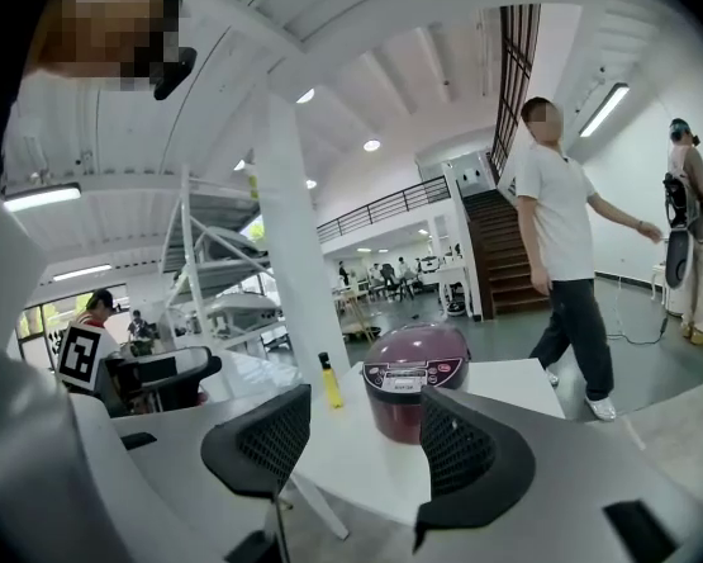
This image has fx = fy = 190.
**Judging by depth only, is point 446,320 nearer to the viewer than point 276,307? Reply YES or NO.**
NO.

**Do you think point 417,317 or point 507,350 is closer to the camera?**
Point 507,350.

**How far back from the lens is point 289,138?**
1.13 m.

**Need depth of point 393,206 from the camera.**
6.76 m.

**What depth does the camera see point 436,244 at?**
6.00 m.

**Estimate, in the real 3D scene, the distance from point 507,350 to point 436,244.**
5.19 m.

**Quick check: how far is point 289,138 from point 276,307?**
1.15 m.

